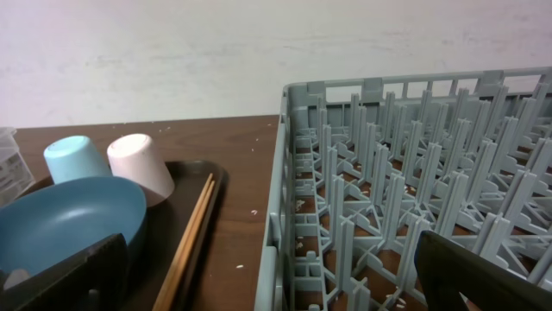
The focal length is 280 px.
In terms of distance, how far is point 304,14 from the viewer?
51.6 centimetres

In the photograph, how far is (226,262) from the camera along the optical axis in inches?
11.54

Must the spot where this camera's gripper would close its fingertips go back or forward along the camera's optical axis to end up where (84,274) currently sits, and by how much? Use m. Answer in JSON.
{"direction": "back", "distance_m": 0.025}

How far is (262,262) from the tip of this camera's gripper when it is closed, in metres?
0.07

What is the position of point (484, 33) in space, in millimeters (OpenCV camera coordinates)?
(385, -221, 506)

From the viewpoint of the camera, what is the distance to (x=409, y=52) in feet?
1.75

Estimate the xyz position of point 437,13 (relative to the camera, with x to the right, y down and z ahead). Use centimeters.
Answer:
(29.5, -25.2, 49.7)

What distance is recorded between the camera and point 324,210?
340 mm

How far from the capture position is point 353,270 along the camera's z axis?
0.27m

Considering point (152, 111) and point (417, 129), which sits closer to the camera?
point (417, 129)

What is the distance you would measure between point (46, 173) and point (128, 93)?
230 mm

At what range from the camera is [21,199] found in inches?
13.08

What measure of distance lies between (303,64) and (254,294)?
0.44 meters

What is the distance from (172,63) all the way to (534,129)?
663mm

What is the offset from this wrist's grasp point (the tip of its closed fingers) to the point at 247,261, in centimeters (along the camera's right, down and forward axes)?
(-2.6, 7.7, 19.7)

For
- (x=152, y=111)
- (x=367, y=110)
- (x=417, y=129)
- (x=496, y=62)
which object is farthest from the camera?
(x=152, y=111)

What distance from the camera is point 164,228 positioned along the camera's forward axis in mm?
341

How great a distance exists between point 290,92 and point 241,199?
0.659ft

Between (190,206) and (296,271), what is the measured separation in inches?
6.74

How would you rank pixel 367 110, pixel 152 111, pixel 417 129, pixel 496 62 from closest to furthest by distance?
pixel 417 129
pixel 367 110
pixel 496 62
pixel 152 111

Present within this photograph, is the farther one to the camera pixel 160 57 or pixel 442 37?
pixel 160 57

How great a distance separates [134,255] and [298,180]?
0.22 meters

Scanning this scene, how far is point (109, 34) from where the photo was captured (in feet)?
1.85

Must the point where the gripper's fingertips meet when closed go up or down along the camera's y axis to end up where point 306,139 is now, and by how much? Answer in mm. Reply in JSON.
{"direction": "up", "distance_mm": 60}

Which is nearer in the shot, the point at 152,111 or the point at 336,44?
the point at 336,44

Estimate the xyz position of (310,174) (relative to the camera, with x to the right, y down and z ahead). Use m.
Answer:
(0.055, 0.029, 0.414)

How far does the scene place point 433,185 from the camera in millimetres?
312
